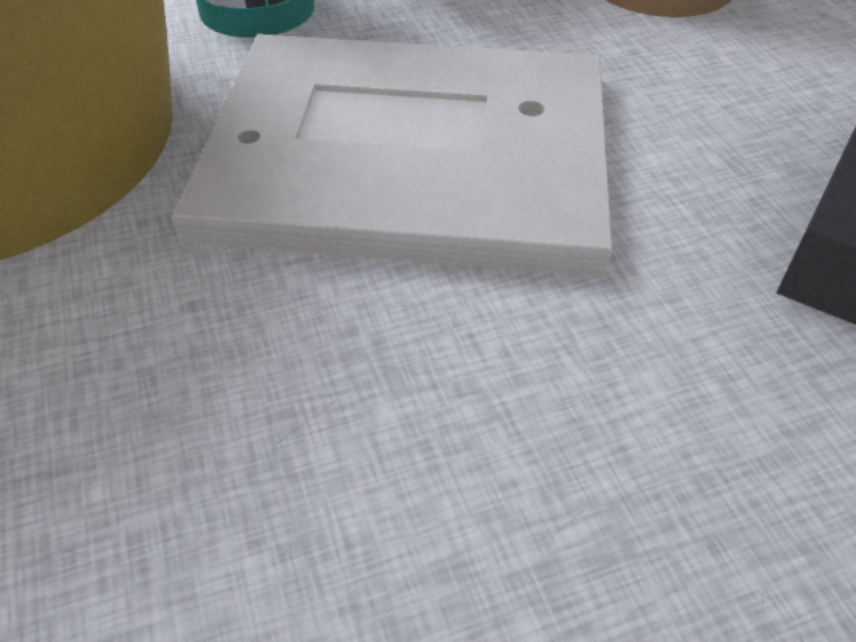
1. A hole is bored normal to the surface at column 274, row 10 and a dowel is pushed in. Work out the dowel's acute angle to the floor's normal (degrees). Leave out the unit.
89
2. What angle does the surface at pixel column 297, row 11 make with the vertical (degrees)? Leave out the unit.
0
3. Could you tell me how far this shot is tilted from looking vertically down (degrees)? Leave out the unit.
41
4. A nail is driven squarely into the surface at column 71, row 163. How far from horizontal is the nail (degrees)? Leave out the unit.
9
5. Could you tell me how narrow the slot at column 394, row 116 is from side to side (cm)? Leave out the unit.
3.9
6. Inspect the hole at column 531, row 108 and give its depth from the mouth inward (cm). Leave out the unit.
0.5
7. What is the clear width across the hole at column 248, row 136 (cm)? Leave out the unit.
0.9
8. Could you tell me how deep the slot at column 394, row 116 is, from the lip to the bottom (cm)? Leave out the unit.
0.3
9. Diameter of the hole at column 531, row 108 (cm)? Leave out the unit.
1.1
